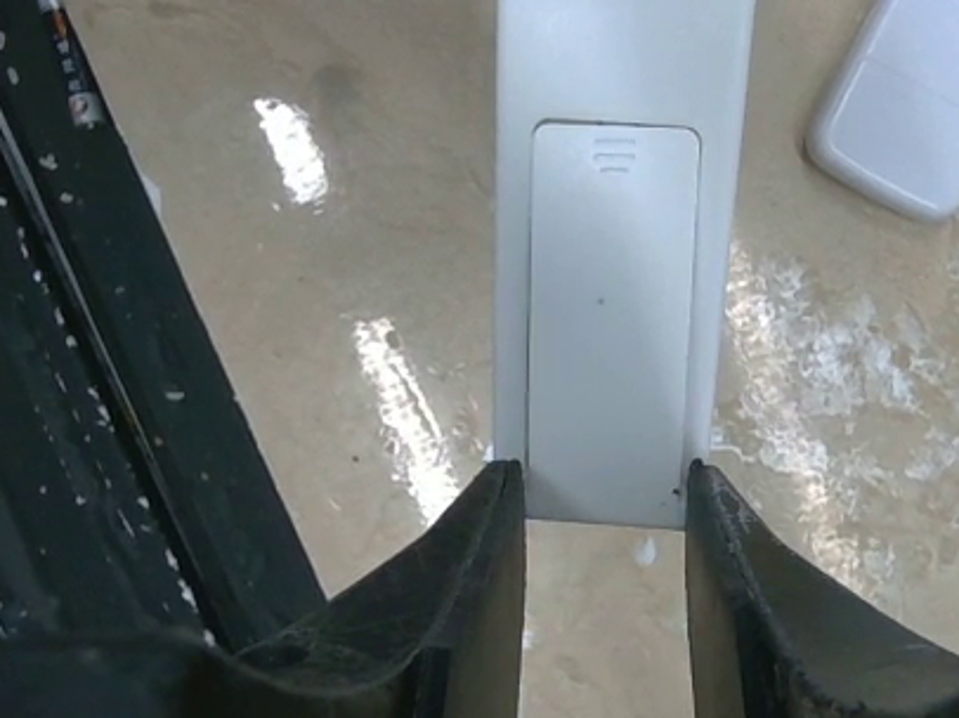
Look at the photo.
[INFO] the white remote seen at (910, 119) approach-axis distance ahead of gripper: 16.4 cm
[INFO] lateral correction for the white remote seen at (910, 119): right
